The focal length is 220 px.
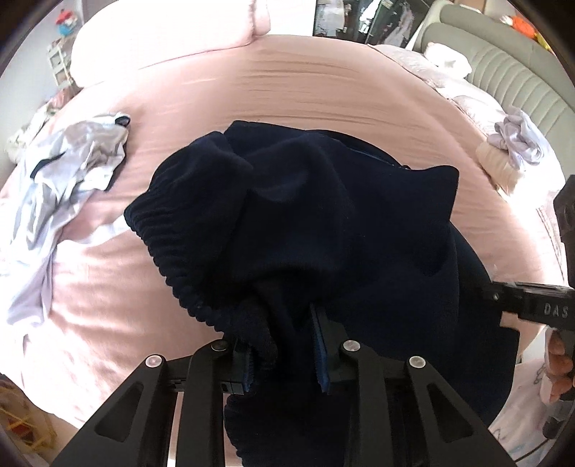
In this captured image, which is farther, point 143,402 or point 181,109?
point 181,109

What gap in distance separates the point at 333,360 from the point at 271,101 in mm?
348

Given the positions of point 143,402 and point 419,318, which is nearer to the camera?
point 143,402

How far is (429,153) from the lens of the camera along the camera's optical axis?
26.1 cm

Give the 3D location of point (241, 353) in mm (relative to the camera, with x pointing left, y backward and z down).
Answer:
(18, -87, 46)

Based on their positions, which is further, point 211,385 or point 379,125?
point 379,125

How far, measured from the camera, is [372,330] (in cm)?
14.5

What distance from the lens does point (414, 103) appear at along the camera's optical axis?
13.51 inches

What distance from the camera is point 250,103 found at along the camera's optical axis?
29.1cm

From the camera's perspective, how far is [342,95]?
324 millimetres

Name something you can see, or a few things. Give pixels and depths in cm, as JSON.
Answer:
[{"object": "pink bedsheet", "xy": [287, 93], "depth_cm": 31.3}]

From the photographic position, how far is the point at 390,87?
37.2 cm

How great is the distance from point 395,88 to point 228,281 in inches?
21.30

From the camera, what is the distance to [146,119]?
0.278m

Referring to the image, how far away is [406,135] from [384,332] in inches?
11.35

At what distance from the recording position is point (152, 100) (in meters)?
0.313

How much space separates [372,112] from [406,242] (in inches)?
10.26

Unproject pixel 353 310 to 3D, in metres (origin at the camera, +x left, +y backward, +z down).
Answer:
(-0.048, -0.147, 0.045)
